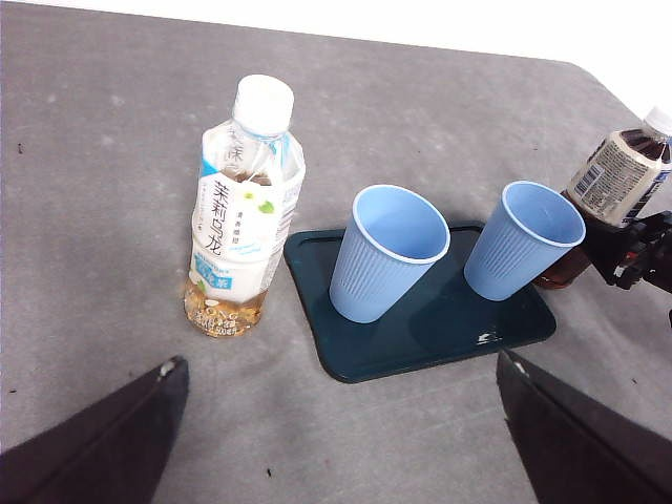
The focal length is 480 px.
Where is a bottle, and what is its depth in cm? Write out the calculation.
Pixel: (253, 167)
Edges: (196, 200), (292, 213)
Size in the image = √((292 - 196)² + (213 - 200)²) = 97 px
Real size ≈ 5.8 cm
Distance from the camera = focal length × real size / size in the image = 480 × 5.8 / 97 = 28.7 cm
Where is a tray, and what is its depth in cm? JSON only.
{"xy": [442, 322], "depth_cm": 46.0}
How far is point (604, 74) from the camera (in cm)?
109.8
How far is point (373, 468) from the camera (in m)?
0.354
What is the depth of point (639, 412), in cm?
46.8
